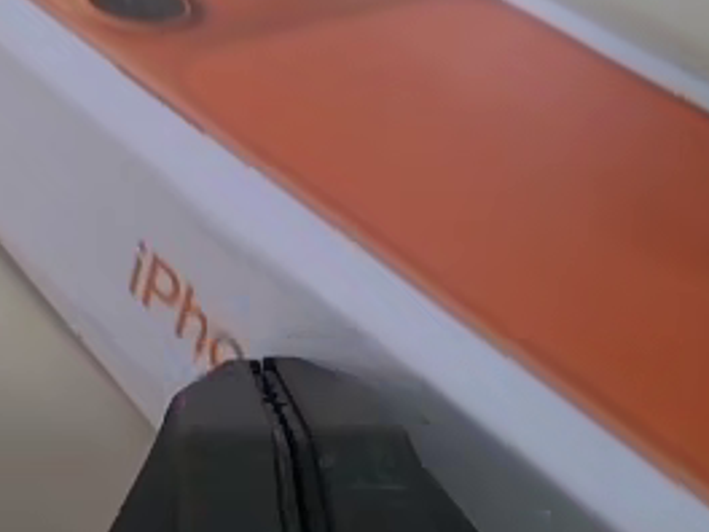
### The point at [307, 98] — depth, in m? Use a full sentence.
In camera coordinates, the point at [307, 98] has a depth of 0.134 m.

### Which one is closer to the lens, the point at [476, 466] or the point at [38, 20], in this image? Use a full sentence.
Depth-wise, of the point at [476, 466] and the point at [38, 20], the nearer is the point at [476, 466].

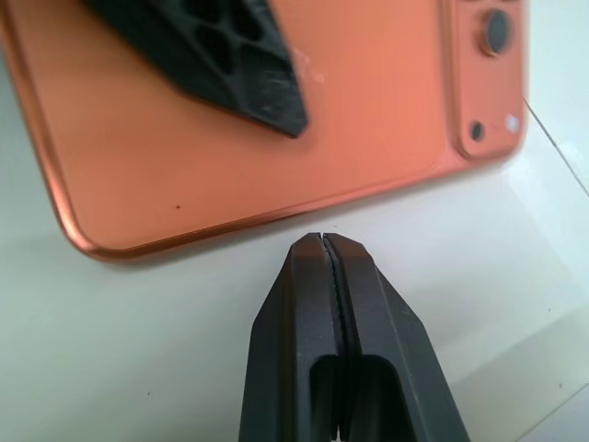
### The point at [86, 236] — depth, in m? Use a full sentence.
In camera coordinates, the point at [86, 236] has a depth of 0.077 m.

### Which one is closer to the lens, the point at [358, 419] or the point at [352, 214], in this image? Use a full sentence.
Depth-wise, of the point at [358, 419] and the point at [352, 214], the nearer is the point at [358, 419].

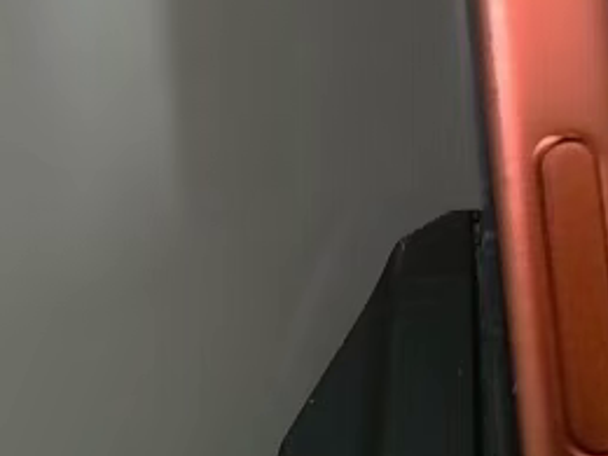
### The point at [499, 211] — depth, in m? Use a full sentence.
In camera coordinates, the point at [499, 211] has a depth of 0.063 m.

### Which one is closer to the lens, the point at [115, 8] or the point at [562, 384], in this image? Use a full sentence.
Depth-wise, of the point at [115, 8] and the point at [562, 384], the nearer is the point at [562, 384].

